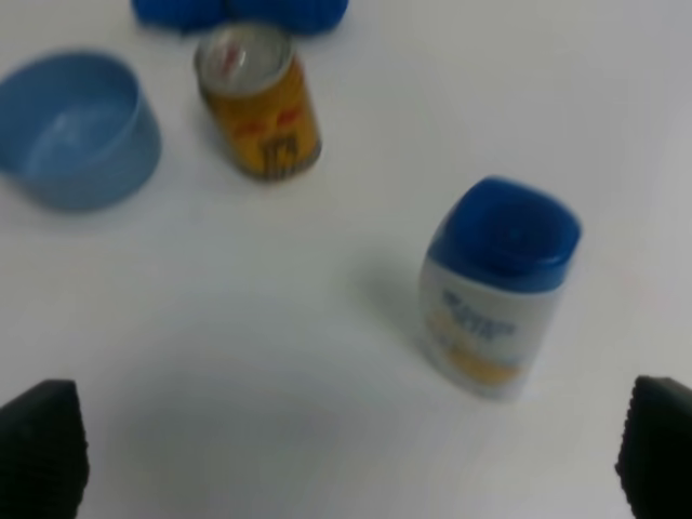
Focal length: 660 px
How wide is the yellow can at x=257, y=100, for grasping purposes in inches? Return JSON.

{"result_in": 2.4}

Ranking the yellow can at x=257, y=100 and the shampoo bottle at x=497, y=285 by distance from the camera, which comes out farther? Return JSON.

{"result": "yellow can"}

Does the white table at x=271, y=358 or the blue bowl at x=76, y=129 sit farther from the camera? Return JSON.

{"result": "blue bowl"}

